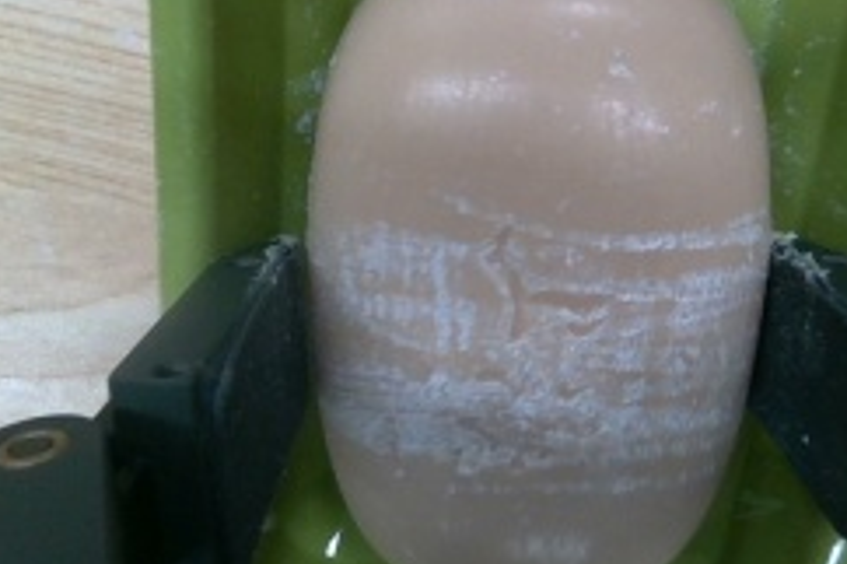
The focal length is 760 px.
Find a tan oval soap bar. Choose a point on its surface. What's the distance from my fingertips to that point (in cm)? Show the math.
Where the fingertips would meet: pixel (545, 313), depth ~ 11.2 cm
Tan oval soap bar: pixel (540, 225), depth ~ 7.3 cm
Ahead = object depth - fingertip depth = 7.3 - 11.2 = -3.9 cm
Right of the fingertips ~ -0.4 cm
Down from the fingertips ~ -1.1 cm
Distance = sqrt(ahead**2 + right**2 + down**2) = sqrt((-3.9)**2 + (-0.4)**2 + (-1.1)**2) = 4.1 cm
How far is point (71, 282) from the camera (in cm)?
12.8
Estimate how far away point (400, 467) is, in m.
0.082
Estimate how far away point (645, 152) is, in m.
0.071
